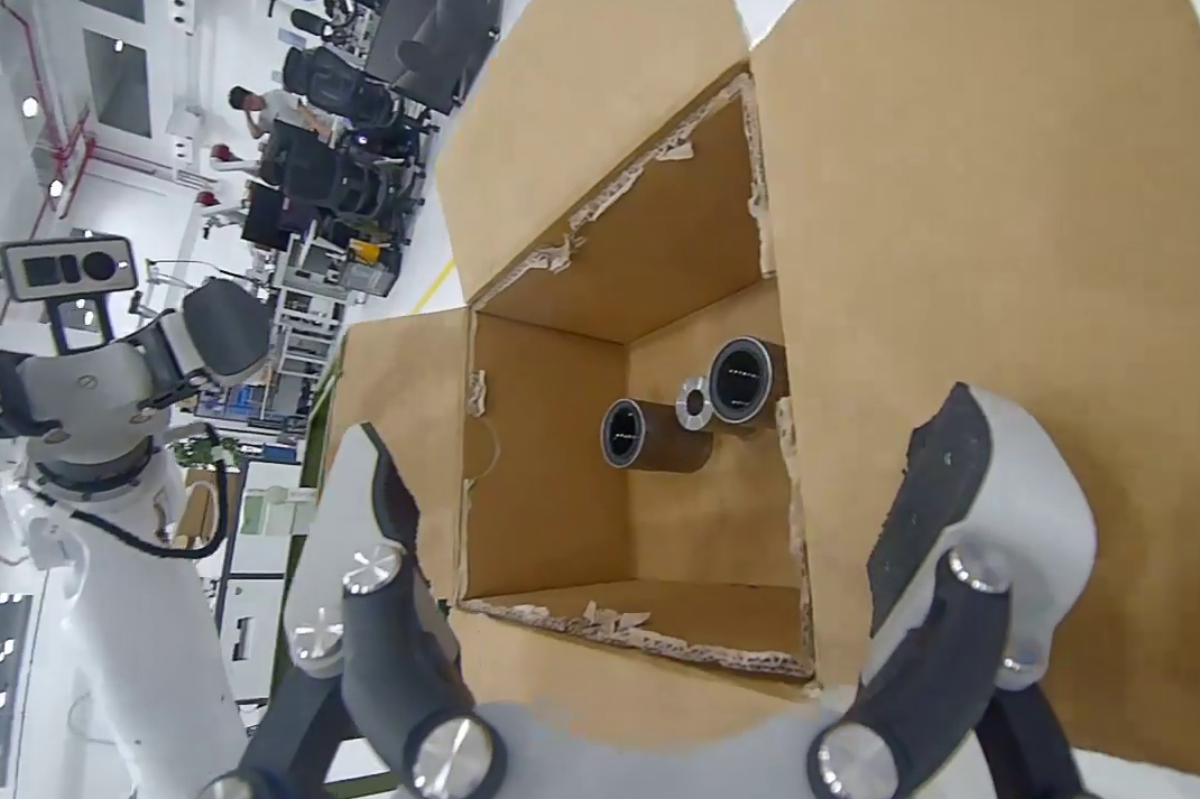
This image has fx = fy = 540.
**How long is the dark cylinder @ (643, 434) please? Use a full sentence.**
Judging from the image, the dark cylinder @ (643, 434) is about 3.3 inches long.

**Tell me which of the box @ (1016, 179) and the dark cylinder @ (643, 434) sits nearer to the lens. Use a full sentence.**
Between the box @ (1016, 179) and the dark cylinder @ (643, 434), the lens is nearest to the box.

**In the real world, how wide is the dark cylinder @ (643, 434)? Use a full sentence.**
The physical width of the dark cylinder @ (643, 434) comes out to 1.9 inches.

